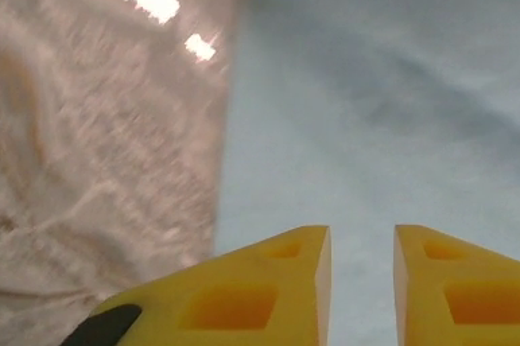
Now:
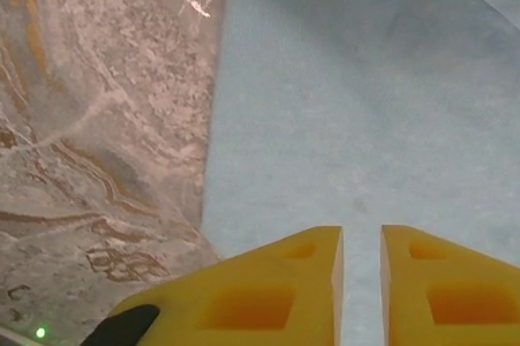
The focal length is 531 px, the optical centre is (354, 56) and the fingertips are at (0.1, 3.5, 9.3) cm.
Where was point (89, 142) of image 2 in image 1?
[82, 226]
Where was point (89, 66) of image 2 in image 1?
[82, 161]
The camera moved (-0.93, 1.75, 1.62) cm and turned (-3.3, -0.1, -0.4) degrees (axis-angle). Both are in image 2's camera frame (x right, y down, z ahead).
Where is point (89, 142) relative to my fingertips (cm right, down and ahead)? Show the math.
In image 1: (82, 226)
Lens distortion: small
Without the rotation = (82, 226) rotated by (3.3, 0.1, 0.4) degrees = (87, 191)
Parallax in y = 191 - 142 = 49 px
Pixels from centre = 191 - 56 = 135 px
Depth = (focal length * move down - pixels from centre * move ahead) / parallax = (531 * 1.75 - 135 * 1.62) / 49 = (929.25 - 218.7) / 49 = 710.55 / 49 = 14.5 cm
Right of the camera = (x - centre x) * depth / focal length = (89 - 354) * 14.5 / 531 = -7.2 cm
Down from the camera = (y - centre y) * depth / focal length = (142 - 56) * 14.5 / 531 = 2.3 cm
From the fingertips = (right, down, depth) - fingertips = (-7.2, 2.3, 14.5) - (0.1, 3.5, 9.3) = (-7.3, -1.2, 5.2) cm
Is that point where the fingertips would close? no
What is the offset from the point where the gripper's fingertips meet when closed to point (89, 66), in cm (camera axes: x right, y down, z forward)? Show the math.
In image 1: (82, 161)
Lens distortion: small
Without the rotation = (82, 161) rotated by (3.3, 0.1, 0.4) degrees = (85, 128)
Parallax in y = 128 - 66 = 62 px
Pixels from centre = 128 - 56 = 72 px
Depth = (focal length * move down - pixels from centre * move ahead) / parallax = (531 * 1.75 - 72 * 1.62) / 62 = (929.25 - 116.64) / 62 = 812.61 / 62 = 13.1 cm
Right of the camera = (x - centre x) * depth / focal length = (89 - 354) * 13.1 / 531 = -6.5 cm
Down from the camera = (y - centre y) * depth / focal length = (66 - 56) * 13.1 / 531 = 0.2 cm
From the fingertips = (right, down, depth) - fingertips = (-6.5, 0.2, 13.1) - (0.1, 3.5, 9.3) = (-6.6, -3.3, 3.8) cm
Is that point where the fingertips would close? no
